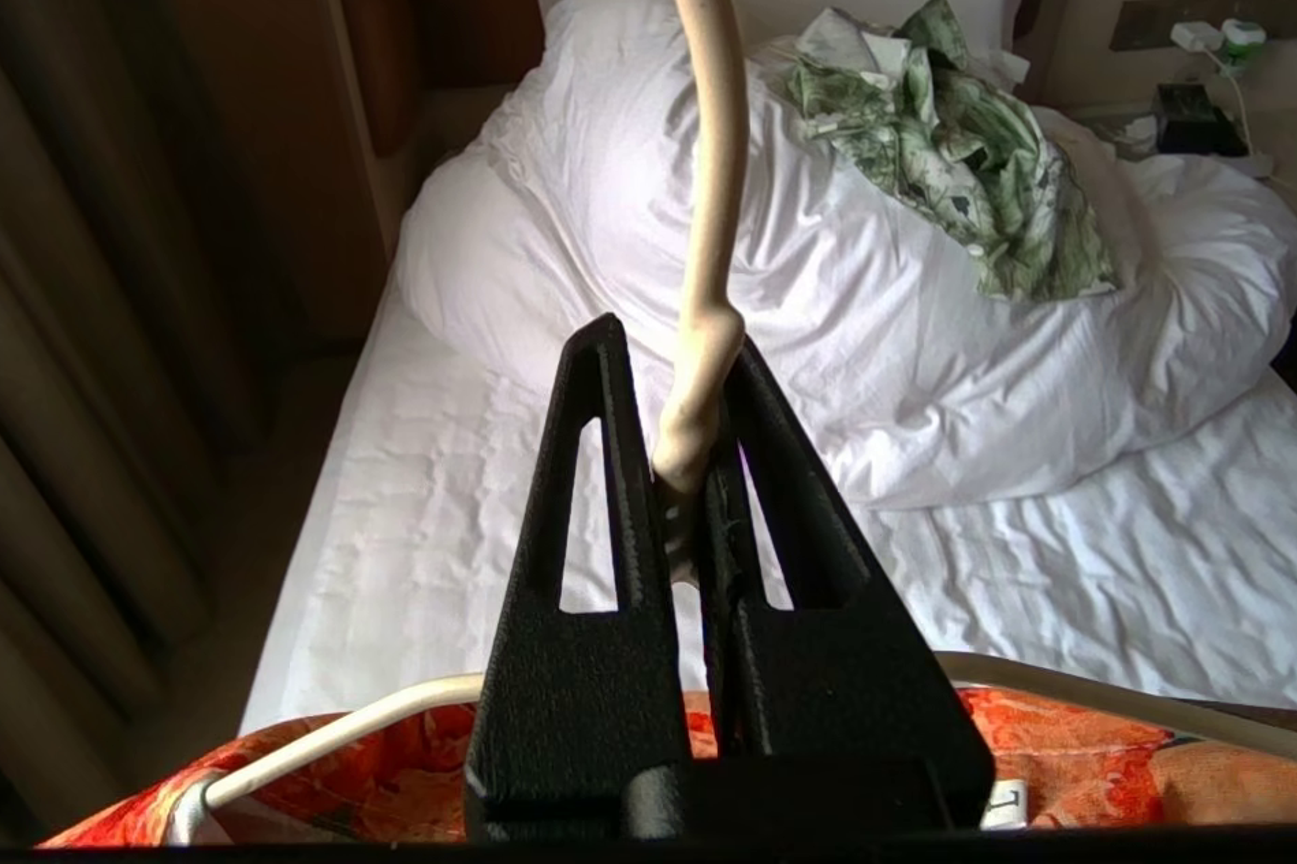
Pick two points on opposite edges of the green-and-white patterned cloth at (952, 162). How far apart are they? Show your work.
True size ≈ 16.8 cm
Edge pixels: (902, 201), (1027, 105)
Size in the image = √((1027 − 902)² + (201 − 105)²) = 158 px
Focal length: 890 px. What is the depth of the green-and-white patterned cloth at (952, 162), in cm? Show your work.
Depth = focal length × true size ÷ size in the image = 890 × 16.8 ÷ 158 = 94.6 cm
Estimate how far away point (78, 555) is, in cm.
148.9
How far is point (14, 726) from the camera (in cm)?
130.9
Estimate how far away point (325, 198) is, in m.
1.79
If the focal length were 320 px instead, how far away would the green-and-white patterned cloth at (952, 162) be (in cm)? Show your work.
Depth = focal length × true size ÷ size in the image = 320 × 16.8 ÷ 158 = 34.0 cm
